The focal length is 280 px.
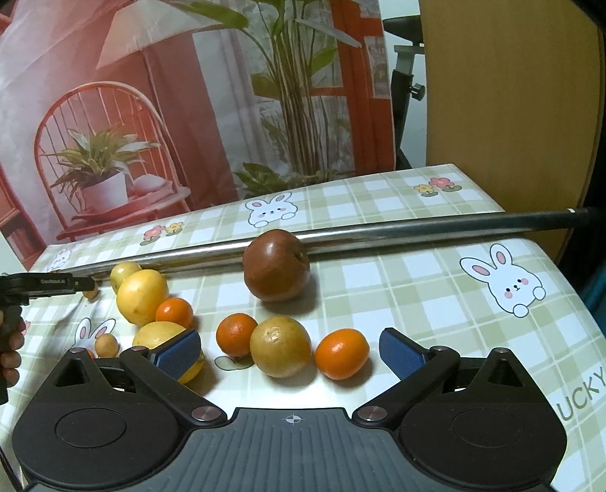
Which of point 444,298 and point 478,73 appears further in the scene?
point 478,73

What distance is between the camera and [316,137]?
0.570 m

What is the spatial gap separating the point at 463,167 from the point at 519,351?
35.5 cm

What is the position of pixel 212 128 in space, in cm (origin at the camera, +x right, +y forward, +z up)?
(-16.7, 54.0, 29.1)

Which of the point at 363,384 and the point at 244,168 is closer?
the point at 363,384

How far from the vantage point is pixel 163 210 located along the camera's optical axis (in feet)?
2.128

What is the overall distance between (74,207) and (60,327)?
18.36 inches

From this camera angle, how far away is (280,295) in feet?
0.800

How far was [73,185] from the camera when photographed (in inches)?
21.77

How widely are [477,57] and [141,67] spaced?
0.610m

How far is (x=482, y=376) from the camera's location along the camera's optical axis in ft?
0.210

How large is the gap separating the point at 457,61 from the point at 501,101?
9.2 cm

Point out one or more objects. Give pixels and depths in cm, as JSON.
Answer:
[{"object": "mandarin", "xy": [342, 354], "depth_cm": 18.3}, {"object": "dark red-brown fruit", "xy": [275, 265], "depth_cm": 23.3}, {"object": "dull yellow citrus", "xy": [280, 346], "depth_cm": 19.0}]

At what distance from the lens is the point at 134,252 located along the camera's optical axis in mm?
395

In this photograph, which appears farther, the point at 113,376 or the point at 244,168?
the point at 244,168

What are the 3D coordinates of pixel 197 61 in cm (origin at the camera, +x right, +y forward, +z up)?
(-18.5, 43.4, 40.5)

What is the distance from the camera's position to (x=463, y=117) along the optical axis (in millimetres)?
351

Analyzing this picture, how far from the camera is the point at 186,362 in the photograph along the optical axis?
0.111 metres
